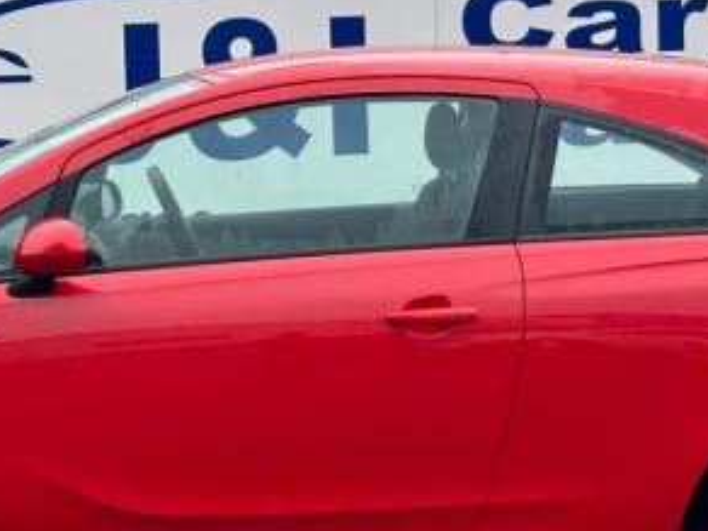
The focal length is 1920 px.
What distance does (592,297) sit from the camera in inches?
193

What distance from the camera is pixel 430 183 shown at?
5.07 meters

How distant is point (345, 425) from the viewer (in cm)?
489

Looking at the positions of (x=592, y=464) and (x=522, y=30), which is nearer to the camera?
(x=592, y=464)

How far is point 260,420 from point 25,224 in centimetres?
81

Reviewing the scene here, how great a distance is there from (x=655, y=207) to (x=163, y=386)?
137 cm

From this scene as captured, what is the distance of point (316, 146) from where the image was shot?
5.03 m

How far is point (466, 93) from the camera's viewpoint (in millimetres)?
5137

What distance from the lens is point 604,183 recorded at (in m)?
5.07

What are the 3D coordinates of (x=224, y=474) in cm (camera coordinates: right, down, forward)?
(-33, 54, 492)

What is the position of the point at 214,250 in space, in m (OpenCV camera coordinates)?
(-0.37, -0.04, 5.02)

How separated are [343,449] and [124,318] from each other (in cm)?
65

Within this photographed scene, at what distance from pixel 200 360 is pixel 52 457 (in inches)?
18.2

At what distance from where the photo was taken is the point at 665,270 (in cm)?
495

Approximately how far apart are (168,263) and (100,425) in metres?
0.46

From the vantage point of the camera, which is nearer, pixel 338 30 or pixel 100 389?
pixel 100 389

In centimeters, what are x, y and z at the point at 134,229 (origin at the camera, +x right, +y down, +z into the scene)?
(-58, -10, 504)

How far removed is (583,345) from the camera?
4892 millimetres

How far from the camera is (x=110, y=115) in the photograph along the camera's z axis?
17.3 ft

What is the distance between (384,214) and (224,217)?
0.42 m

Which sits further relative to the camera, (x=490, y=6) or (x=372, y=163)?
(x=490, y=6)
